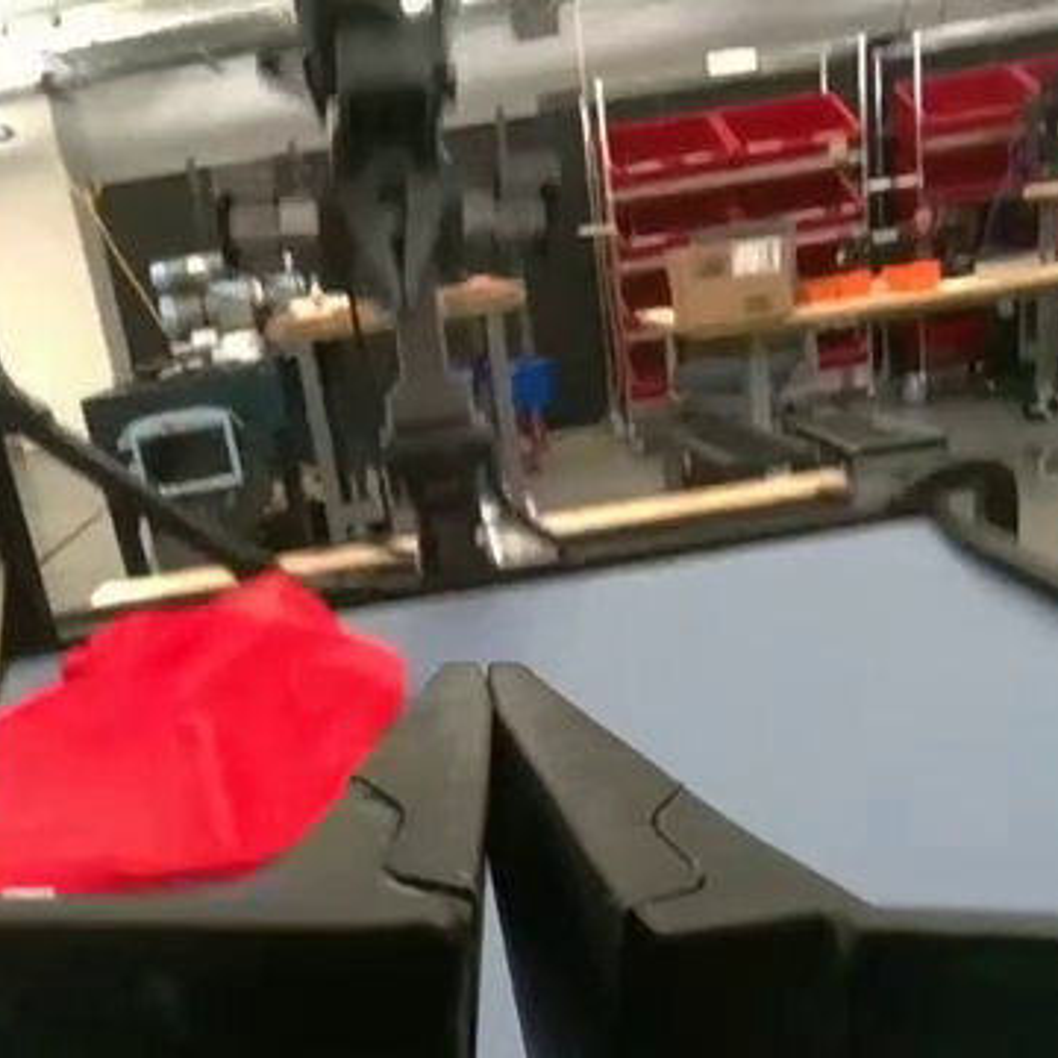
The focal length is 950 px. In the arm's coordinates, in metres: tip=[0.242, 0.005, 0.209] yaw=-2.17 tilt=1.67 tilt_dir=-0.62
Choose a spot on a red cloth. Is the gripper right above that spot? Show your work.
Red cloth: at (177, 759)
Spot straight below the gripper: below the picture
Offset right in the picture ≈ -0.171 m
Offset up in the picture ≈ 0.365 m
Picture right, in the arm's axes = (cos(yaw), sin(yaw)) = (cos(-2.17), sin(-2.17)) = (-0.564, -0.826)
Picture up, in the arm's axes = (-sin(yaw), cos(yaw)) = (0.826, -0.564)
Move = offset right × picture right + offset up × picture up = -0.171 × (-0.564, -0.826) + 0.365 × (0.826, -0.564) = (0.398, -0.065) m
Target = tip + move = (0.242, 0.005) + (0.398, -0.065) = (0.640, -0.060) m
Distance to move = √(0.398² + (-0.065)²) = 0.403 m
Lined up (within 0.02 m)? 0.403 ≥ 0.02, so no
